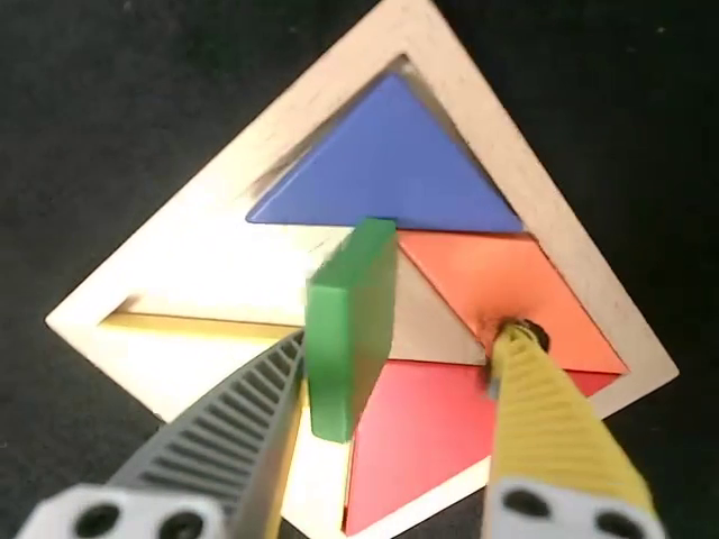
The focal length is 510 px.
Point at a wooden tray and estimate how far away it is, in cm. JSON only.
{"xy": [537, 219], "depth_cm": 12.0}
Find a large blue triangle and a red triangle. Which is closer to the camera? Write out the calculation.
Large blue triangle: at (388, 168), depth ≈ 11.7 cm
Red triangle: at (416, 438), depth ≈ 14.6 cm
Depths: 11.7 < 14.6
Answer: large blue triangle
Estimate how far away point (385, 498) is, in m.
0.157
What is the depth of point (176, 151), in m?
0.123
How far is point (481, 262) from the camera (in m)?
0.124
